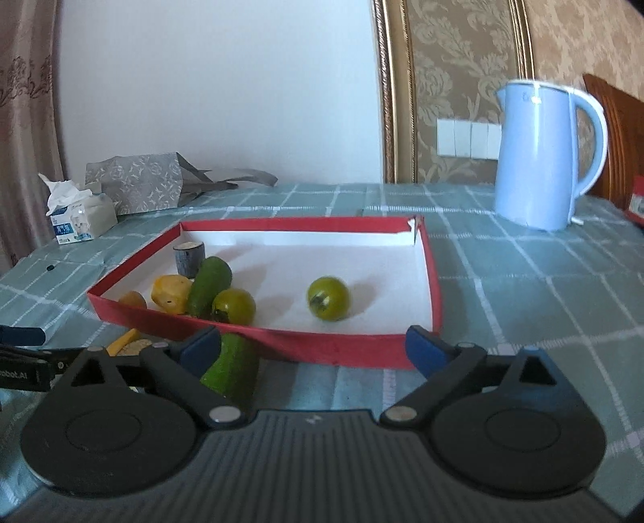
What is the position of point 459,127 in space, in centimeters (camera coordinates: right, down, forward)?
(34.6, -29.9, 59.9)

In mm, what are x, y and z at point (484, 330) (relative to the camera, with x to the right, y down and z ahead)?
(136, 60, 204)

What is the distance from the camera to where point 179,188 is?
55.5 cm

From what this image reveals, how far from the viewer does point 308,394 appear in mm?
174

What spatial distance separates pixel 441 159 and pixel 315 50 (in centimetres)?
42.9

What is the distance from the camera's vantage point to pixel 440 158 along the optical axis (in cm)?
64.3

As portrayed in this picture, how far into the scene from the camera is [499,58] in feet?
1.65

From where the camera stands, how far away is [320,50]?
65.0 centimetres

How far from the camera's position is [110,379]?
2.38 inches

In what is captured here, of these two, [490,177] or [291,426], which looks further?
[490,177]

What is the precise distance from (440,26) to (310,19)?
33.5cm

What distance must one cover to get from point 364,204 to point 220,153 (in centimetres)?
52.6

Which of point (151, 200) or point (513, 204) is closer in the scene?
point (513, 204)

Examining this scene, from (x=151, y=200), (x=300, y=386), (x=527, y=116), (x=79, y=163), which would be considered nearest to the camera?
(x=300, y=386)

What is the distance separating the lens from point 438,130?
614 millimetres

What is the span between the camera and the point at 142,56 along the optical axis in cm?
69.9

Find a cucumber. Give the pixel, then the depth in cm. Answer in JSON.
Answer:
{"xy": [209, 285], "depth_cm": 24.3}

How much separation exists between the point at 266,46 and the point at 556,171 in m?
0.74
